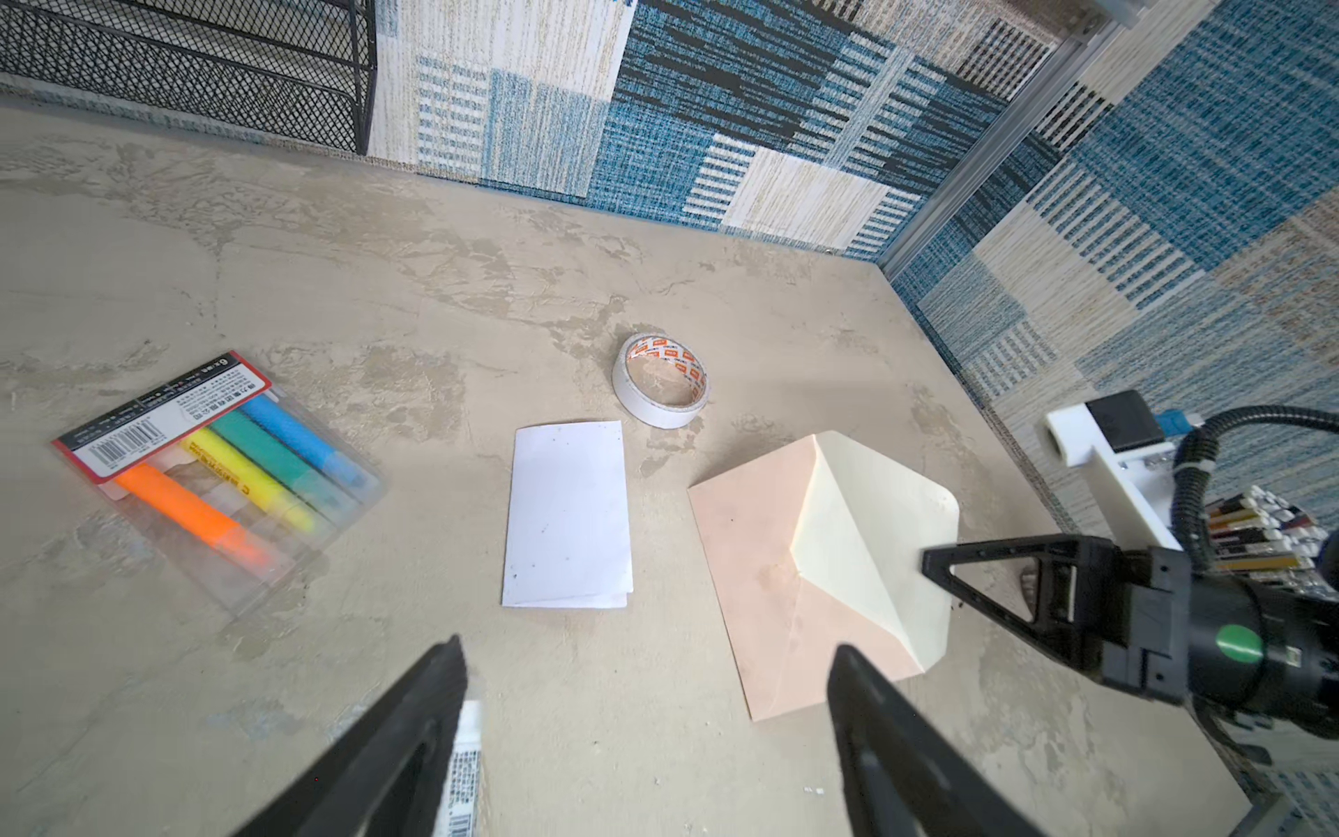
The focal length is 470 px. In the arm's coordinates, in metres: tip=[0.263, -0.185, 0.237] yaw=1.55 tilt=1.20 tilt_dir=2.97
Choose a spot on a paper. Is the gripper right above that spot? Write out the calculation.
Paper: at (569, 542)
Spot straight below the gripper: (492, 776)
Error right in the picture: about 0.026 m
Error up in the picture: about 0.120 m
Picture right, in the arm's axes = (cos(yaw), sin(yaw)) = (cos(1.55), sin(1.55)) = (0.021, 1.000)
Picture up, in the arm's axes = (-sin(yaw), cos(yaw)) = (-1.000, 0.021)
Move = error right * picture right + error up * picture up = 0.026 * (0.021, 1.000) + 0.120 * (-1.000, 0.021) = (-0.119, 0.029) m
Goal = tip + move = (0.263, -0.185) + (-0.119, 0.029) = (0.144, -0.156) m
Length of the move = sqrt((-0.119)^2 + 0.029^2) = 0.122 m
Lined up (within 0.02 m)? 0.122 >= 0.02, so no
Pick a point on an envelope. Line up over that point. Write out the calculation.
Envelope: at (820, 521)
Spot straight below the gripper: (492, 776)
Error right in the picture: about 0.181 m
Error up in the picture: about 0.126 m
Picture right, in the arm's axes = (cos(yaw), sin(yaw)) = (cos(1.55), sin(1.55)) = (0.021, 1.000)
Picture up, in the arm's axes = (-sin(yaw), cos(yaw)) = (-1.000, 0.021)
Move = error right * picture right + error up * picture up = 0.181 * (0.021, 1.000) + 0.126 * (-1.000, 0.021) = (-0.122, 0.184) m
Goal = tip + move = (0.263, -0.185) + (-0.122, 0.184) = (0.141, -0.001) m
Length of the move = sqrt((-0.122)^2 + 0.184^2) = 0.221 m
Lined up to begin with (within 0.02 m)? 0.221 >= 0.02, so no
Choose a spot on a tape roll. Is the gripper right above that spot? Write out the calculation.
Tape roll: at (667, 416)
Spot straight below the gripper: (492, 776)
Error right in the picture: about 0.101 m
Error up in the picture: about 0.239 m
Picture right, in the arm's axes = (cos(yaw), sin(yaw)) = (cos(1.55), sin(1.55)) = (0.021, 1.000)
Picture up, in the arm's axes = (-sin(yaw), cos(yaw)) = (-1.000, 0.021)
Move = error right * picture right + error up * picture up = 0.101 * (0.021, 1.000) + 0.239 * (-1.000, 0.021) = (-0.237, 0.106) m
Goal = tip + move = (0.263, -0.185) + (-0.237, 0.106) = (0.026, -0.079) m
Length of the move = sqrt((-0.237)^2 + 0.106^2) = 0.260 m
Lined up (within 0.02 m)? 0.260 >= 0.02, so no
